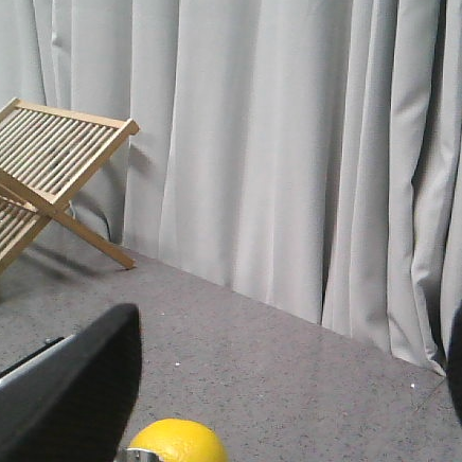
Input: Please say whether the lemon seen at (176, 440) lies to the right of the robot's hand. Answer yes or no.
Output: No.
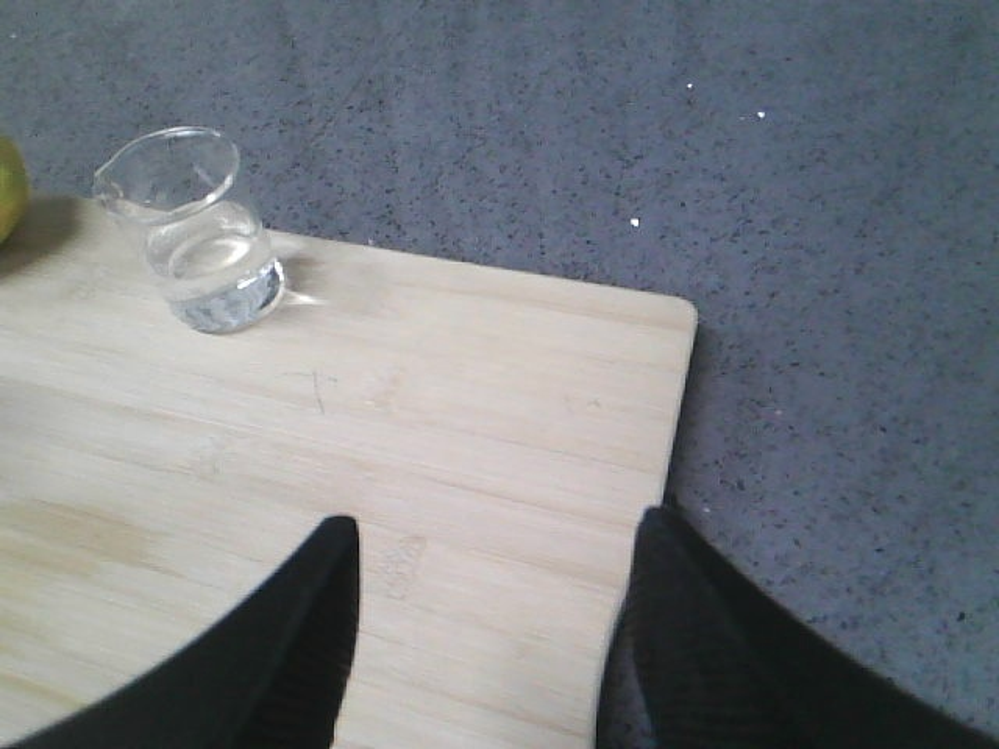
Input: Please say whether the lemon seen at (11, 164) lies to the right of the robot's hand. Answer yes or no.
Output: No.
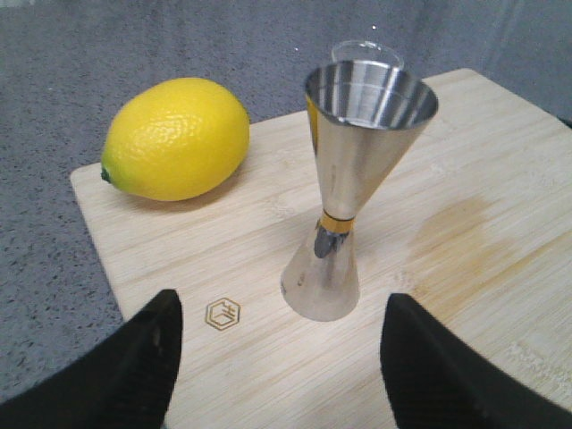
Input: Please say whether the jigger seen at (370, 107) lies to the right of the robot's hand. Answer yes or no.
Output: Yes.
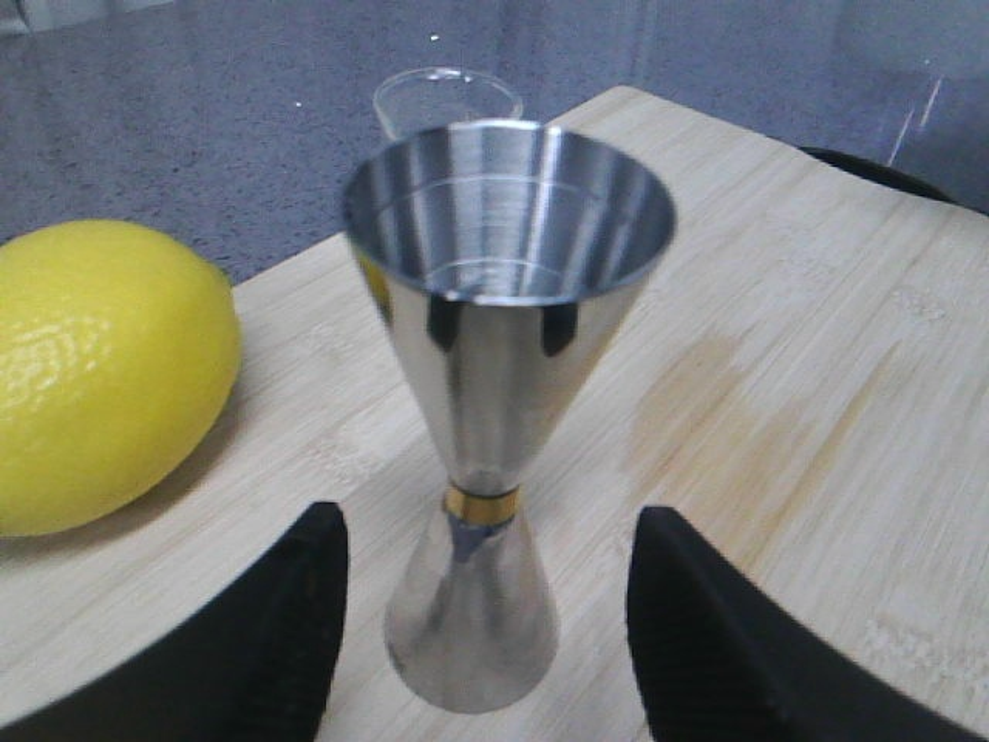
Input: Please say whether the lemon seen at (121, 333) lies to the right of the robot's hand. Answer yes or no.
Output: No.
